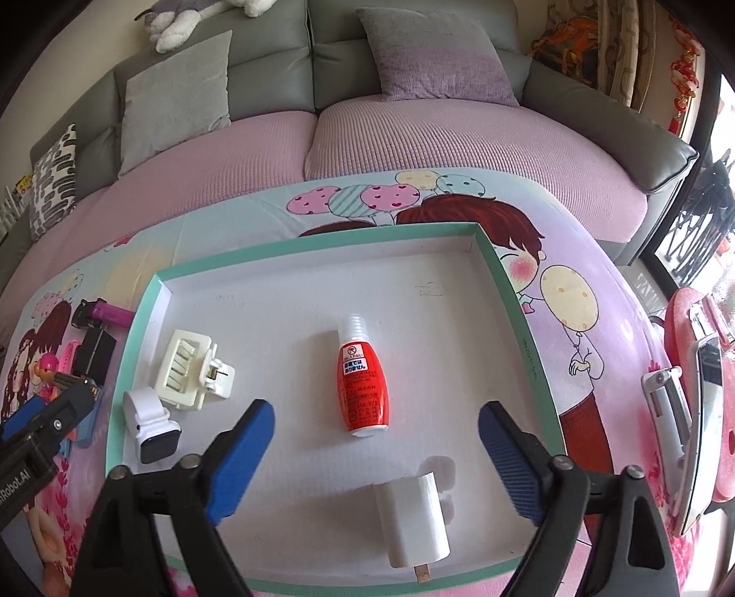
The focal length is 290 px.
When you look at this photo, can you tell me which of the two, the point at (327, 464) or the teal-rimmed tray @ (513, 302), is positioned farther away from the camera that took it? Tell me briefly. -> Probably the teal-rimmed tray @ (513, 302).
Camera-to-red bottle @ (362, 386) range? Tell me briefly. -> The red bottle @ (362, 386) sits about 15.1 centimeters away.
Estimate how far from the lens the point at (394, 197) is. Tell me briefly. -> 29.4 centimeters from the camera.
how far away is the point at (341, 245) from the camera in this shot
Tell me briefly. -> Roughly 22.1 centimeters from the viewpoint.
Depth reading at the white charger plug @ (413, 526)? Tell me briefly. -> Estimated at 8.9 centimeters.
